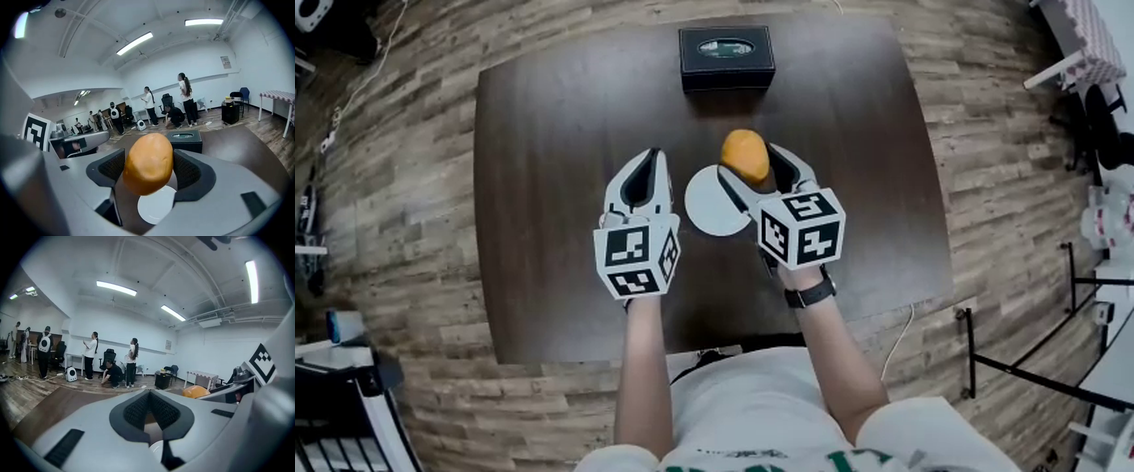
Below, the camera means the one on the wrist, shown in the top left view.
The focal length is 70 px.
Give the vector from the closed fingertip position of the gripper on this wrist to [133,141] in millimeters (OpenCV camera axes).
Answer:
(-135, 209, 569)

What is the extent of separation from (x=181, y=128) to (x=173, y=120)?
36.3 centimetres

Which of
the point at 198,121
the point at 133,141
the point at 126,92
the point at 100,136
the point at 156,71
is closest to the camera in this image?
the point at 100,136

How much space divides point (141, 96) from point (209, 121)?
3357 mm

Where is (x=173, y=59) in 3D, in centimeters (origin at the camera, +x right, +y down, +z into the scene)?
(119.7, -258.9, 260.1)

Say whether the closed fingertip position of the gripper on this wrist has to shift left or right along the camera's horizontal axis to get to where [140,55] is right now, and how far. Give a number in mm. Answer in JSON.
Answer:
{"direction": "left", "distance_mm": 315}

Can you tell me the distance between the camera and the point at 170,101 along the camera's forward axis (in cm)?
314.5

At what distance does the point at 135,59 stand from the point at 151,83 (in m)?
1.568

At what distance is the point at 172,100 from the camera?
3330 millimetres

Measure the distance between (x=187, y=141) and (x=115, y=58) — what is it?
161.17 inches

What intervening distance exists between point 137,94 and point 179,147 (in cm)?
386.8

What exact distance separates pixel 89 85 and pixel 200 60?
15.602ft

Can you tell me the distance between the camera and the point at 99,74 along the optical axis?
8.170 ft

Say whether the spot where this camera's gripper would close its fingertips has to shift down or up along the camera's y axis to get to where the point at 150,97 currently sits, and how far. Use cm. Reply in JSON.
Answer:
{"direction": "up", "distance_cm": 85.8}

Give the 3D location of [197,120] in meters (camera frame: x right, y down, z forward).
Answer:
(1.859, 0.158, 2.308)

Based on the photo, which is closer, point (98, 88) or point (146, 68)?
point (98, 88)

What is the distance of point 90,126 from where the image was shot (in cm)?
624.9

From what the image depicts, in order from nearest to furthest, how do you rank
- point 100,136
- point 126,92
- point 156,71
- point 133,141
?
point 100,136 < point 133,141 < point 156,71 < point 126,92

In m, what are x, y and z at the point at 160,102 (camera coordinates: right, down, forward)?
(0.664, -0.701, 3.599)

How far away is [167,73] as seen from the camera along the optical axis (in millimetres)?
2930

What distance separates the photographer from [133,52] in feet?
8.448

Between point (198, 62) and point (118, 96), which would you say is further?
point (118, 96)

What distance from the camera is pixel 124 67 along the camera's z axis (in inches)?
134.67

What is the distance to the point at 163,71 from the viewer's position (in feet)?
9.743

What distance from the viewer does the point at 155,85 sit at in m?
3.362

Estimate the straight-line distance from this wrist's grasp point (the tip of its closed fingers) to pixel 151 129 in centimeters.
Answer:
285.4

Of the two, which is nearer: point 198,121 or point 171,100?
point 198,121
